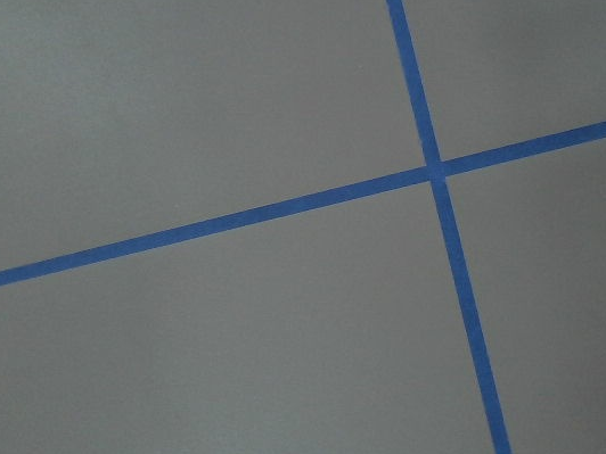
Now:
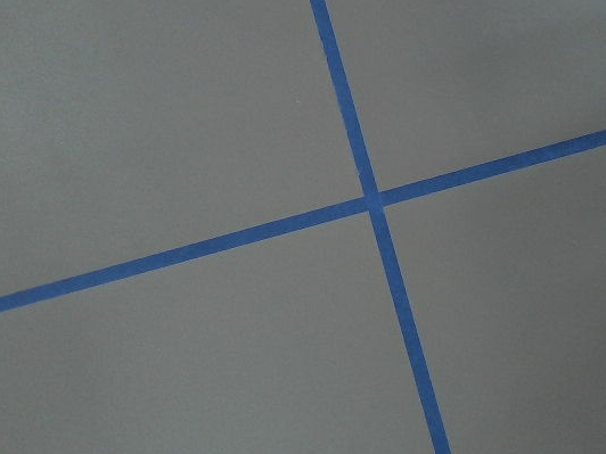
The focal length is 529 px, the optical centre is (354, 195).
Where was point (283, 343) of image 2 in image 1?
[339, 311]
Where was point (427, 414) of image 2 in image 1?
[485, 390]
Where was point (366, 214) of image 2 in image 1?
[427, 184]
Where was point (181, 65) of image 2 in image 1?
[243, 28]
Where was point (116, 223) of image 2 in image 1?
[177, 186]
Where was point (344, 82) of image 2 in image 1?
[409, 46]
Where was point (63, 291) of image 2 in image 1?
[125, 252]
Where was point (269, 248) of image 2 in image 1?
[327, 216]
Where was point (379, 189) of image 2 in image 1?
[442, 159]
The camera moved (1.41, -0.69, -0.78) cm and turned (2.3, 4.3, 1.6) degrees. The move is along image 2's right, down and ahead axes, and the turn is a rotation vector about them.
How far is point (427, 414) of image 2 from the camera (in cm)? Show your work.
Same point in image 1: (485, 390)
Lens distortion: small
Corrected for the turn = (485, 390) rotated by (-2.3, -4.3, -1.6) degrees = (451, 408)
Disparity in x = 451 − 427 = 24 px
Pixels from centre = 451 − 354 = 97 px
Depth = (focal length × move right − pixels from centre × move ahead) / disparity = (529 × 1.41 − 97 × (-0.78)) / 24 = (745.89 − (-75.66)) / 24 = 821.55 / 24 = 34.2 cm
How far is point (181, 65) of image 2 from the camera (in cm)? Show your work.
Same point in image 1: (243, 28)
Lens distortion: small
Corrected for the turn = (243, 28) rotated by (-2.3, -4.3, -1.6) degrees = (198, 52)
Disparity in x = 198 − 181 = 17 px
Pixels from centre = 198 − 354 = -156 px
Depth = (focal length × move right − pixels from centre × move ahead) / disparity = (529 × 1.41 − (-156) × (-0.78)) / 17 = (745.89 − 121.68) / 17 = 624.21 / 17 = 36.7 cm
